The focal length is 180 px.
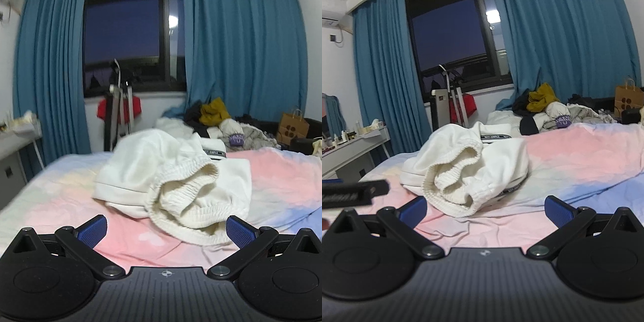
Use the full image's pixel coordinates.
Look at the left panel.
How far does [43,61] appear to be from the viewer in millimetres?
1392

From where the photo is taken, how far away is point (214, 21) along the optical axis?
4.290ft

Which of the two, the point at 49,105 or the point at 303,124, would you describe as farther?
the point at 49,105

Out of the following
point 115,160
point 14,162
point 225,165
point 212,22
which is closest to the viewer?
point 225,165

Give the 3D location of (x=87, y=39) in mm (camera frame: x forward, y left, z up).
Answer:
(1556, 795, 1325)

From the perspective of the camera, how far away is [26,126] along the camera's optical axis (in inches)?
50.15

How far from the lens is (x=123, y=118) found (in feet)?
5.02

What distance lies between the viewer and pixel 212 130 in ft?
4.08

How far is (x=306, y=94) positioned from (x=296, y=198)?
187.9cm

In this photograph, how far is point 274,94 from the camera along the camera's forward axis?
1574 millimetres

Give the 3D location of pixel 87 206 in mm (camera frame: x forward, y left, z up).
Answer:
(422, 182, -112)

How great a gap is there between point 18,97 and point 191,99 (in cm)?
181.2

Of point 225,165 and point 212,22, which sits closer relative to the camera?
point 225,165

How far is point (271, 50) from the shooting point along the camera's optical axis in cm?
138.2

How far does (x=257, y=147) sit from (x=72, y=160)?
1.16 m

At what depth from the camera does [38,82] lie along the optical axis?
4.740 feet

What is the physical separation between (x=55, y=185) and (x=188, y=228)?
0.41 metres
